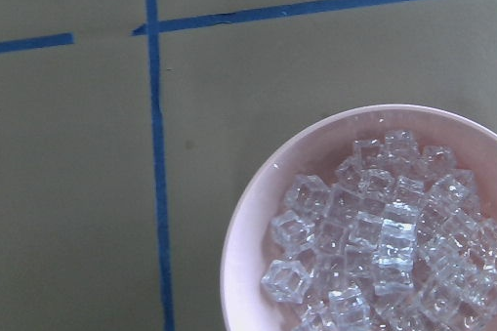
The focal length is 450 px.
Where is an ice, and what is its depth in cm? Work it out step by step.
Location: (286, 279)
Opposite edges: (262, 278), (309, 283)
Span in pixels = sqrt((309 - 262)^2 + (283 - 278)^2) = 47 px
Real span ≈ 3.3 cm
Depth = focal length * real span / span in pixels = 450 * 3.3 / 47 = 31.6 cm
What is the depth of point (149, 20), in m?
0.386
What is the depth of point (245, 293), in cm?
28.4
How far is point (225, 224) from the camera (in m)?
0.366
